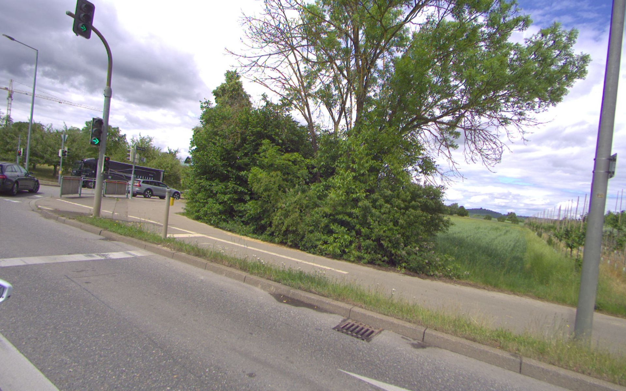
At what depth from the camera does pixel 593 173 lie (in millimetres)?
4226

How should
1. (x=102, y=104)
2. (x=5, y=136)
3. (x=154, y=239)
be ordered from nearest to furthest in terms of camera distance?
(x=154, y=239) < (x=102, y=104) < (x=5, y=136)

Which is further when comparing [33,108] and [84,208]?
[33,108]

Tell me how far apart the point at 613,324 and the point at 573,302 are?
1.42 metres

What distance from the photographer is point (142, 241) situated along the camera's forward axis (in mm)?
7374

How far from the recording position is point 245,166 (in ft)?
45.5

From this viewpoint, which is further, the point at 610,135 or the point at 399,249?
the point at 399,249

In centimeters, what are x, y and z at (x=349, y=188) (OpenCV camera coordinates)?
(123, -52, 1126)

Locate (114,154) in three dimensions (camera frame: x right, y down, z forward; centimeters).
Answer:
(-3070, -733, 4932)

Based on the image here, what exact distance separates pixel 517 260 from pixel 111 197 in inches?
911

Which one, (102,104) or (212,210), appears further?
(212,210)

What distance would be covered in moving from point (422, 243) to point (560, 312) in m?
3.93

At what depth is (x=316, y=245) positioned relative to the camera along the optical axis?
442 inches

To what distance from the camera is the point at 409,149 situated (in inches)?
466

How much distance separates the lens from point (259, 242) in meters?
11.5

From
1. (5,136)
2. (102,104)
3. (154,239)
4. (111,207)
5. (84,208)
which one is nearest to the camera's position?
(154,239)

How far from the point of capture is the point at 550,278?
12.0 meters

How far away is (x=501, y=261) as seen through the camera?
15630mm

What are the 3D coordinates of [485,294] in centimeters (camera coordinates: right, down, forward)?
(467, 236, 876)

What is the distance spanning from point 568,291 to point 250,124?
40.9ft

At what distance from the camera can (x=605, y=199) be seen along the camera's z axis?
4241 mm

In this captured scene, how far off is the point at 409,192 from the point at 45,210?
11.9 meters

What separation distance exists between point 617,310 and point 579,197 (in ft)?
29.5
